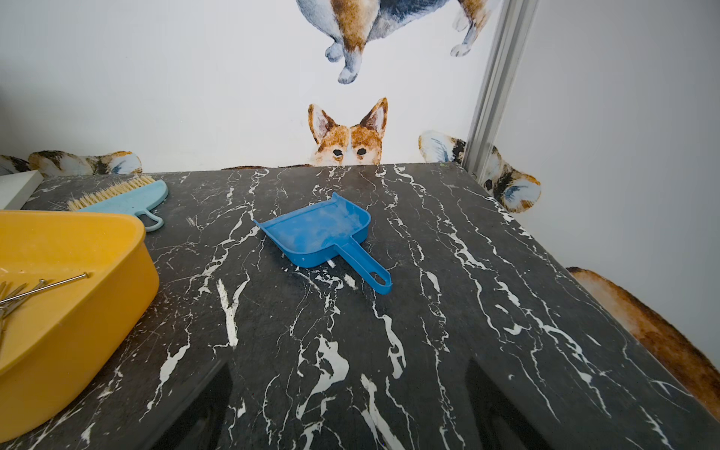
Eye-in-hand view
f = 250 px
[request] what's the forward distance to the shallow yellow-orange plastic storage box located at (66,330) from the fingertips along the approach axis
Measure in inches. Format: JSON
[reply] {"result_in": 2.0}
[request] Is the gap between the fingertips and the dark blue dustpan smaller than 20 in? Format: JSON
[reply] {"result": true}
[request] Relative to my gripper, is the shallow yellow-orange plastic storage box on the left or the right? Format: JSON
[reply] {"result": "left"}
